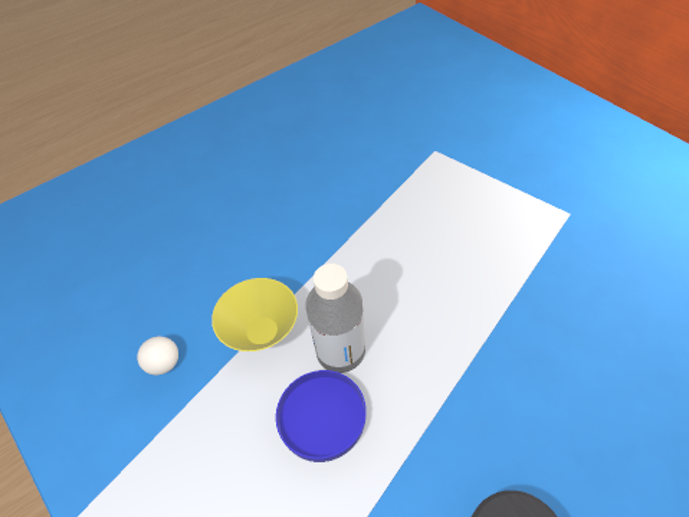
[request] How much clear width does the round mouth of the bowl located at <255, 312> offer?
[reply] 8.7 cm
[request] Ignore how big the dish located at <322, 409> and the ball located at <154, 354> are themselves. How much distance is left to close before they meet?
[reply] 12.1 cm
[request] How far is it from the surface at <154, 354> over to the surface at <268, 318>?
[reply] 12.3 cm
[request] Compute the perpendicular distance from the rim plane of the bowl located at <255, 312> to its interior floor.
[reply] 3.8 cm
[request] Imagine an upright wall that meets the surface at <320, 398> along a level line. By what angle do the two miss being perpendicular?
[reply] 0 deg
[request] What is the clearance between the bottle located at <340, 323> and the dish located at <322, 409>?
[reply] 0.5 cm
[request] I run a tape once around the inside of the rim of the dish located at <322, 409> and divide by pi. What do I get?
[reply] 8.6 cm
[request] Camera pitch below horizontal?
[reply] 53 deg
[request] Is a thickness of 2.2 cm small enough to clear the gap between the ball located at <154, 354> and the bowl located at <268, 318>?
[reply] yes
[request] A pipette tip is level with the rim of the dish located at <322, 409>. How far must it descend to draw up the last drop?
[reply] 1.3 cm
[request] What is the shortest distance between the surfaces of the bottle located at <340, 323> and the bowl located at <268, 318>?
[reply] 2.0 cm
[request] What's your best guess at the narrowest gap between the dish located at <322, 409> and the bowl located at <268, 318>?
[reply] 4.2 cm
